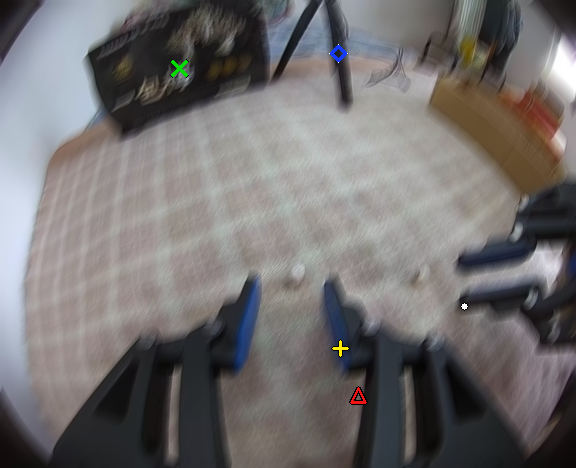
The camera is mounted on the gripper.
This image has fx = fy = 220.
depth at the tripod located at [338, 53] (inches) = 8.3
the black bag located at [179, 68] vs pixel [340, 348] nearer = pixel [340, 348]
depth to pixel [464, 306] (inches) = 3.7
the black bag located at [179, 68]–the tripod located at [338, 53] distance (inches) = 7.9
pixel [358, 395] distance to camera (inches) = 3.8
